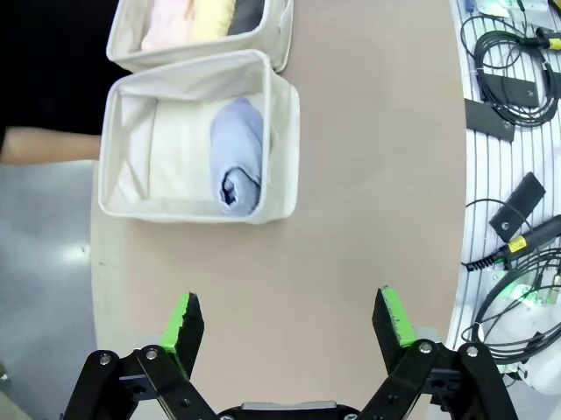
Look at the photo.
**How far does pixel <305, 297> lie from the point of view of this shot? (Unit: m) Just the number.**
0.489

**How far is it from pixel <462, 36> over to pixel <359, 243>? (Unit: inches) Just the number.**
20.8

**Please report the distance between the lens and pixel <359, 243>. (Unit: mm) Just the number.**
469

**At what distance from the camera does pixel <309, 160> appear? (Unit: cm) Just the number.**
48.5

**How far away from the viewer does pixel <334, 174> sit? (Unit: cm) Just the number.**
47.6

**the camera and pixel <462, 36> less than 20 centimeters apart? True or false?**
False.

